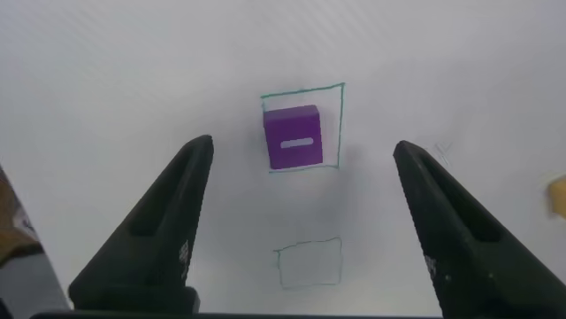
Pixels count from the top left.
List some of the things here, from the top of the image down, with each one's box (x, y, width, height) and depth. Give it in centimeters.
purple cube: [264, 105, 59, 64]; 15.2 cm
yellow block: [548, 177, 18, 41]; 19.1 cm

